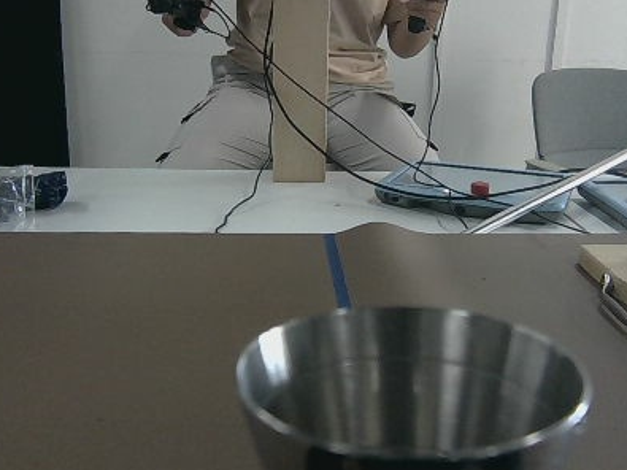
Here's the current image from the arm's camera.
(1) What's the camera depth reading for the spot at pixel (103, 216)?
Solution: 1.096 m
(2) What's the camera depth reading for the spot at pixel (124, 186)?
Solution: 1.256 m
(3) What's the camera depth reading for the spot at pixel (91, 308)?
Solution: 0.538 m
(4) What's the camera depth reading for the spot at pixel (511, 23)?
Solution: 2.551 m
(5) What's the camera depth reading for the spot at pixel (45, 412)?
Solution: 0.409 m
